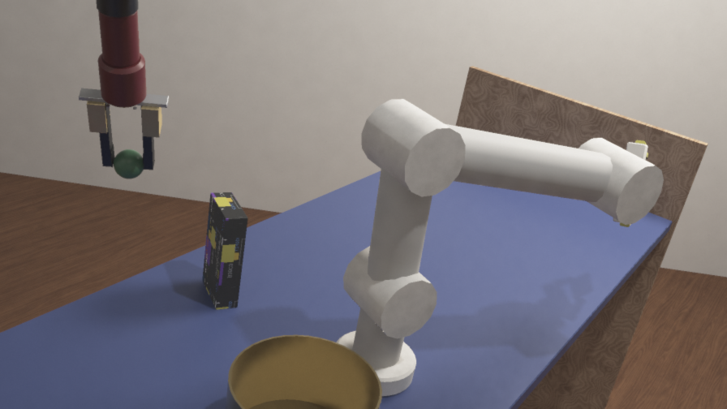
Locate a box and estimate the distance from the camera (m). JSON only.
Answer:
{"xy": [224, 250], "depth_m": 1.249}

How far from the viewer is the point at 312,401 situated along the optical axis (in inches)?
44.16

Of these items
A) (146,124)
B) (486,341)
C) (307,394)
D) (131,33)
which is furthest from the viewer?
(486,341)

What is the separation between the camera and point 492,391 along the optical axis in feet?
4.02

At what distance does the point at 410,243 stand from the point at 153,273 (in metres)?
0.53

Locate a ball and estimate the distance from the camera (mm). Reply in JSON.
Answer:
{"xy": [128, 164], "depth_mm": 1084}

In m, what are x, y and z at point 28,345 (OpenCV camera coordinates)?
(-0.496, 0.209, 1.136)

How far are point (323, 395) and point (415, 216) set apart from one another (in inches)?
11.68

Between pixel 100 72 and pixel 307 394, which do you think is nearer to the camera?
pixel 100 72

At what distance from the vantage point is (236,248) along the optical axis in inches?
49.51

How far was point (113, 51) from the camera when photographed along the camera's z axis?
37.02 inches

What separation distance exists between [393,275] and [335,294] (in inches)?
12.85

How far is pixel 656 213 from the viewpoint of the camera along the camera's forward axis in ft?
6.62

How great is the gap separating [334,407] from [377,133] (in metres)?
0.40

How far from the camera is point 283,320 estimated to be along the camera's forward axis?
130.3cm

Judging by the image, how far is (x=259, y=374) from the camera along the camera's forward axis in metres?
1.07

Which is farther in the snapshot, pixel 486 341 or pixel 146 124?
pixel 486 341

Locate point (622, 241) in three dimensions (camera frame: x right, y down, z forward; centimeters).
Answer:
(62.0, 8.8, 183.4)

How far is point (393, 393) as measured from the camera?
1.17 metres
